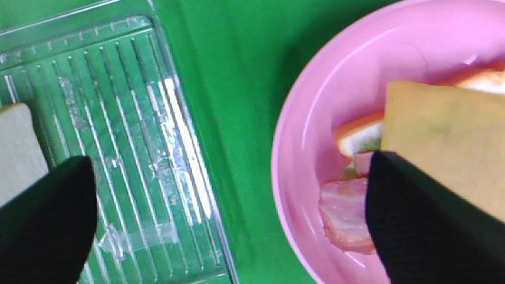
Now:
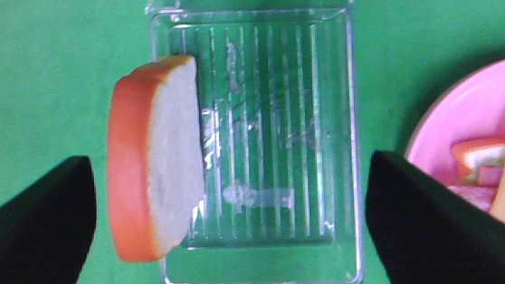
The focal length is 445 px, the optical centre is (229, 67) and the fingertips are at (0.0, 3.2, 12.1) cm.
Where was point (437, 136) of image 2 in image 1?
[314, 123]
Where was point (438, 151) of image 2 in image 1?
[321, 141]
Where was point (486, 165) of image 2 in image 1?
[362, 151]
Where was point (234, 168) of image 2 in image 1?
[105, 214]
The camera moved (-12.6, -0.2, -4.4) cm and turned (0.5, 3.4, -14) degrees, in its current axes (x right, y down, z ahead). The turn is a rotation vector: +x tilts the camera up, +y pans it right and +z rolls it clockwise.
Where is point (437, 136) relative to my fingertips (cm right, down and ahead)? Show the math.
In image 1: (314, 123)
Lens distortion: small
Corrected for the turn = (314, 123) rotated by (-0.5, -3.4, 14) degrees = (271, 142)
Parallax in x = 271 - 437 = -166 px
Pixels from centre = 271 - 229 = 42 px
Depth = (focal length * move right - pixels from centre * move ahead) / parallax = (445 * (-12.6) - 42 * (-4.4)) / (-166) = (-5607 - (-184.8)) / (-166) = -5422.2 / (-166) = 32.7 cm
Right of the camera ~ 15.1 cm
Down from the camera ~ 5.0 cm
Offset = (right, down, depth) - fingertips = (15.1, 5.0, 32.7) - (0.0, 3.2, 12.1) = (15.1, 1.8, 20.6) cm
Would the fingertips close on that exact spot? no
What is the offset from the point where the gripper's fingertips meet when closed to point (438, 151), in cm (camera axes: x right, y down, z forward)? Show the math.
In image 1: (321, 141)
Lens distortion: small
Corrected for the turn = (321, 141) rotated by (-0.5, -3.4, 14) degrees = (273, 161)
Parallax in x = 273 - 438 = -165 px
Pixels from centre = 273 - 229 = 44 px
Depth = (focal length * move right - pixels from centre * move ahead) / parallax = (445 * (-12.6) - 44 * (-4.4)) / (-165) = (-5607 - (-193.6)) / (-165) = -5413.4 / (-165) = 32.8 cm
Right of the camera ~ 15.2 cm
Down from the camera ~ 6.1 cm
Offset = (right, down, depth) - fingertips = (15.2, 6.1, 32.8) - (0.0, 3.2, 12.1) = (15.2, 2.9, 20.7) cm
Would the fingertips close on that exact spot? no
